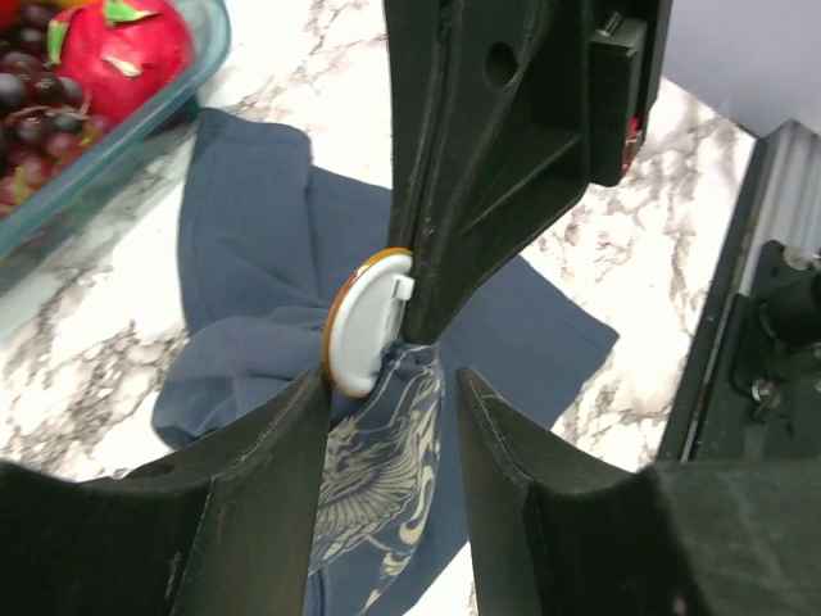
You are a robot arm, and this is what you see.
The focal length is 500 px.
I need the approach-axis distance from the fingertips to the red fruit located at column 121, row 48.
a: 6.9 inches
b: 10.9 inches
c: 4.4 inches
b

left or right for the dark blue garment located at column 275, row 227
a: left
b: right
a

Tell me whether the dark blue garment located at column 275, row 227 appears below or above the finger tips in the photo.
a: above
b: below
a

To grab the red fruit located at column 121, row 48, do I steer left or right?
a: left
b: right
a

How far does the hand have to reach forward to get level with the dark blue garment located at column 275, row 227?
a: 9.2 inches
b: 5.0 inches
a

